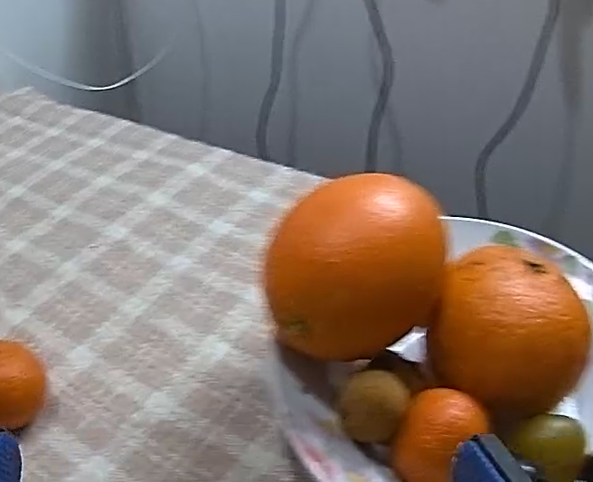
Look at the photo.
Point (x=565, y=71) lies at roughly 41.3 centimeters from the camera.
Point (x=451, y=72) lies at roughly 46.7 centimeters from the camera.
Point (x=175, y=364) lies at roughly 24.0 centimeters from the camera.
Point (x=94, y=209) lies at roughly 32.9 centimeters from the camera.
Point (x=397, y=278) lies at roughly 18.1 centimeters from the camera.
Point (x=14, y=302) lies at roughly 26.3 centimeters from the camera.
